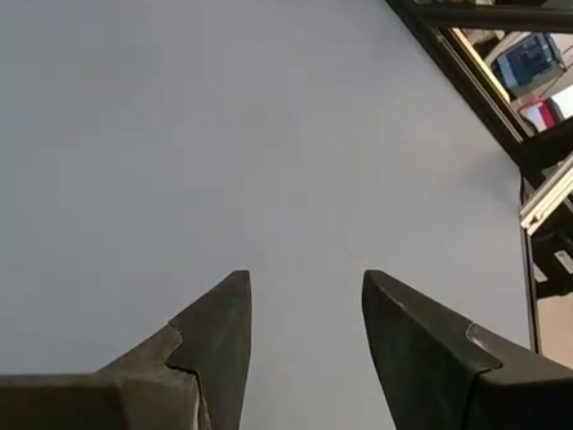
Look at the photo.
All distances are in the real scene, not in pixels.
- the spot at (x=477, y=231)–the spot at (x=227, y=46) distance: 0.27 m
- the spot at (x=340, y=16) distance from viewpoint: 0.36 m
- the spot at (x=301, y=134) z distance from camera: 0.26 m
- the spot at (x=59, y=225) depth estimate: 0.14 m
